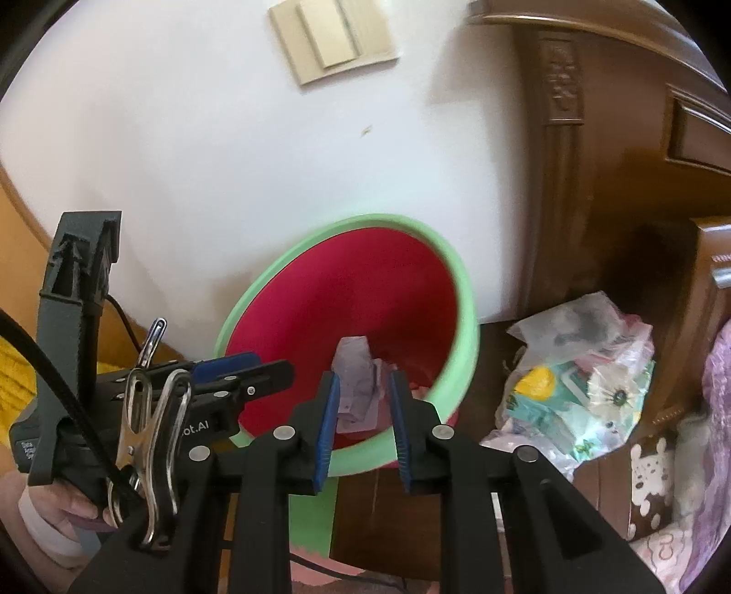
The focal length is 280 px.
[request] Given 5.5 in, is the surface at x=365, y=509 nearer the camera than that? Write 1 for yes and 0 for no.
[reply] 0
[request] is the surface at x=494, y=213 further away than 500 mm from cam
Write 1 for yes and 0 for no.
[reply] 0
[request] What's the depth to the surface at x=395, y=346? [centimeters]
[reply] Estimated at 39.5 cm.
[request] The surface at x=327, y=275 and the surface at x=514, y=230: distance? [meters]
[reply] roughly 0.229 m
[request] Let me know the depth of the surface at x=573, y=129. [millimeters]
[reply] About 140 mm from the camera.
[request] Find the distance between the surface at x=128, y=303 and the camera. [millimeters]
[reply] Approximately 455 mm.
